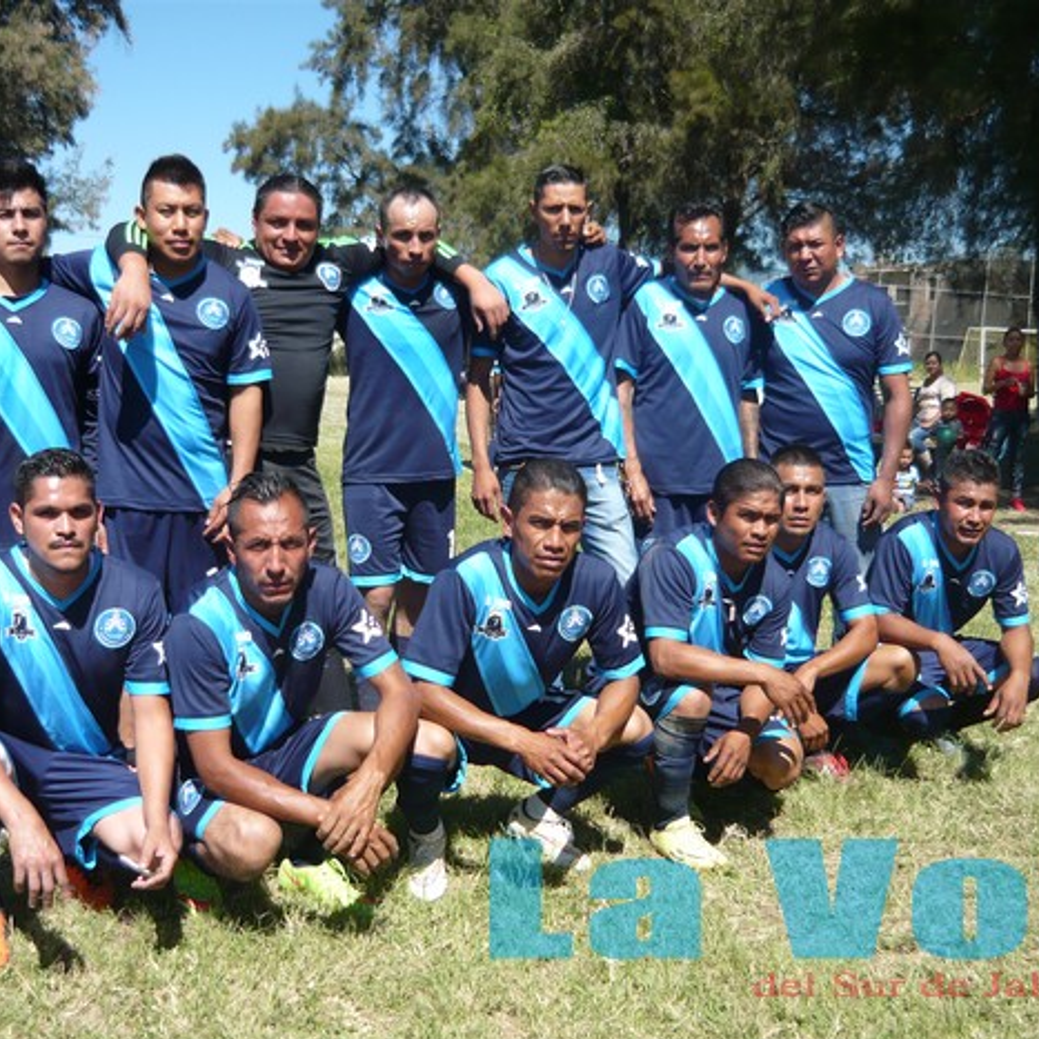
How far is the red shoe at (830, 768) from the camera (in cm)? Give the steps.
Edges: (804, 763), (850, 768)
True size across the line of sight ≈ 13.3 cm
Apparent size = √((850 - 804)² + (768 - 763)²) = 46 px
Focal length ≈ 1360 px
Distance = focal length · true size / apparent size = 1360 · 13.3 / 46 = 393.2 cm
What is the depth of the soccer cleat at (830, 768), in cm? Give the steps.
Edges: (804, 762), (850, 768)
True size across the line of sight ≈ 13.3 cm
Apparent size = √((850 - 804)² + (768 - 762)²) = 46 px
Distance = focal length · true size / apparent size = 1360 · 13.3 / 46 = 393.2 cm
